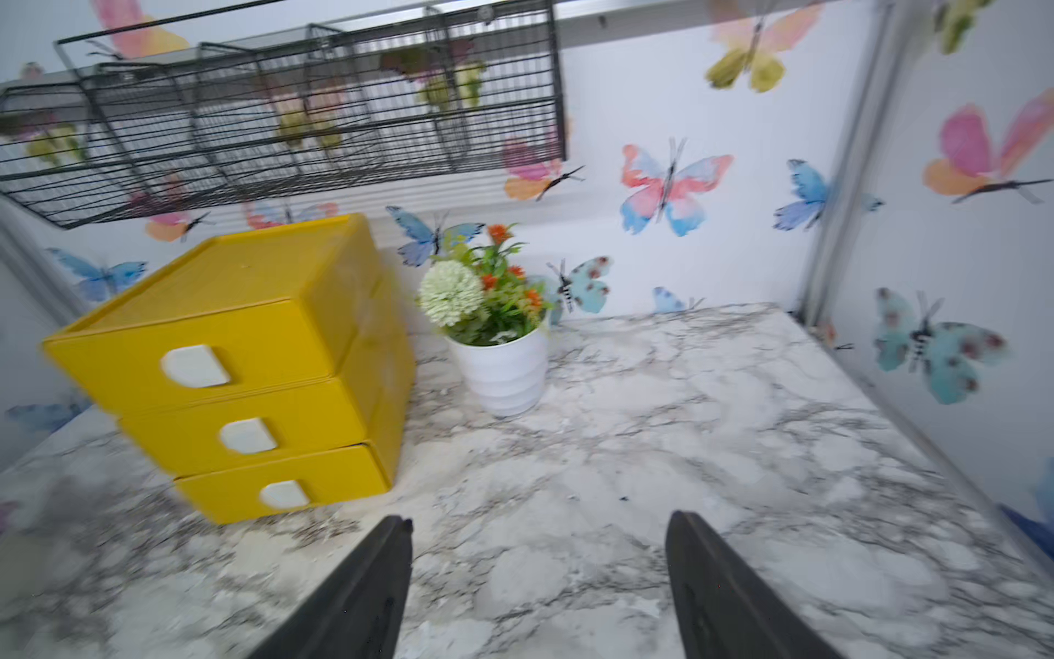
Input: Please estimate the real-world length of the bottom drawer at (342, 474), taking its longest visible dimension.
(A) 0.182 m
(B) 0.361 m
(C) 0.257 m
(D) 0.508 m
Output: A
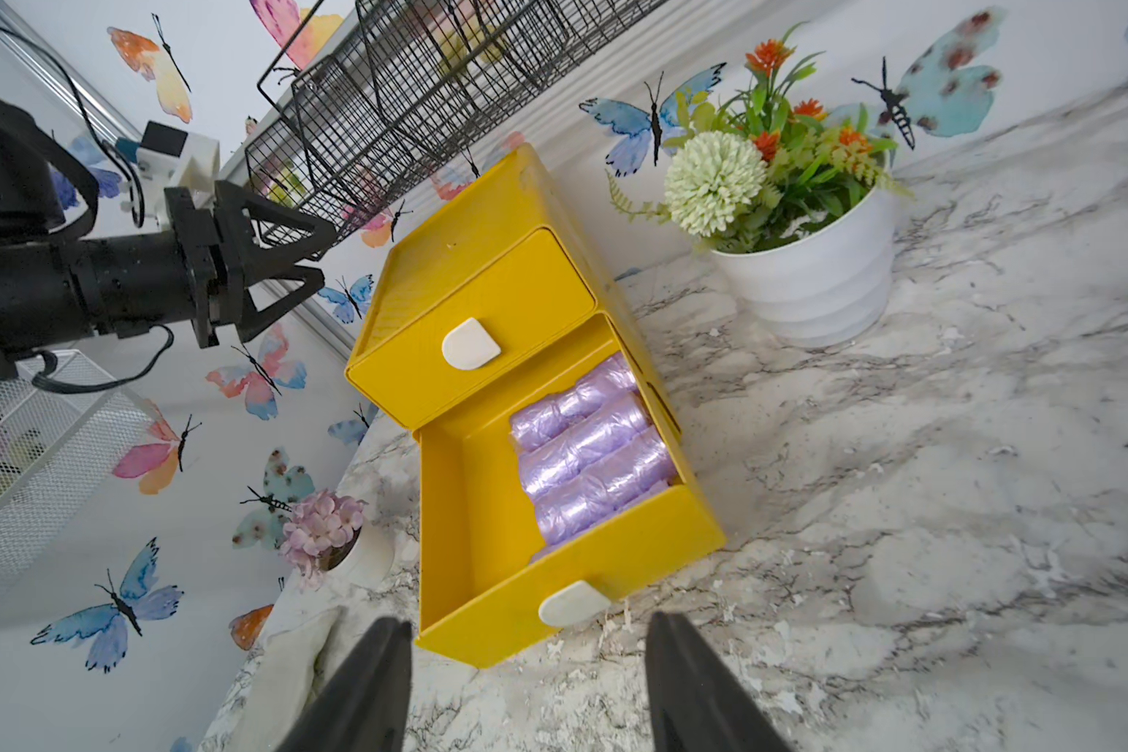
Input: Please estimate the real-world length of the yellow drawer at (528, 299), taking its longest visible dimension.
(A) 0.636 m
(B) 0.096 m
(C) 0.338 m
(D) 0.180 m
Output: D
